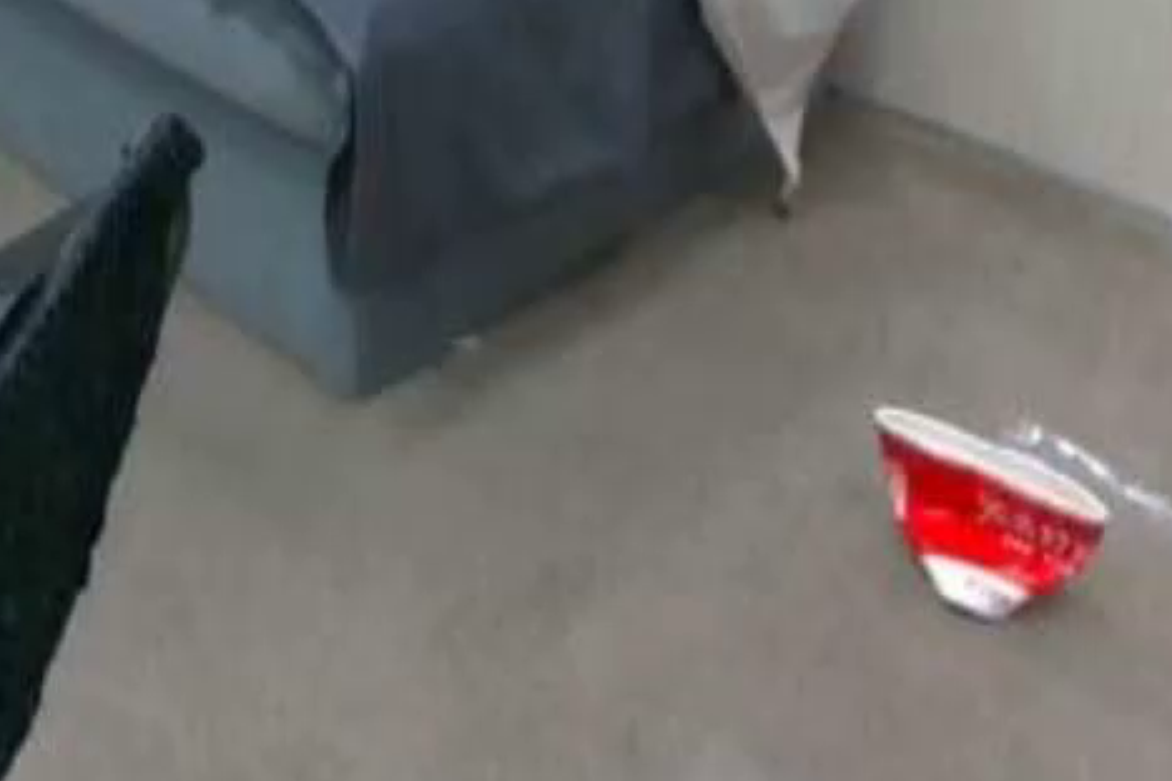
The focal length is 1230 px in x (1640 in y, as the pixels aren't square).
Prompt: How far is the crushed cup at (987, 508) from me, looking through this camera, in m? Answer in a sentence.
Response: The z-distance from the camera to the crushed cup at (987, 508) is 0.816 m.

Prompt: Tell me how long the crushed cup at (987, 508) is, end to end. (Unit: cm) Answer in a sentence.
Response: The estimated length of the crushed cup at (987, 508) is 13.2 cm.

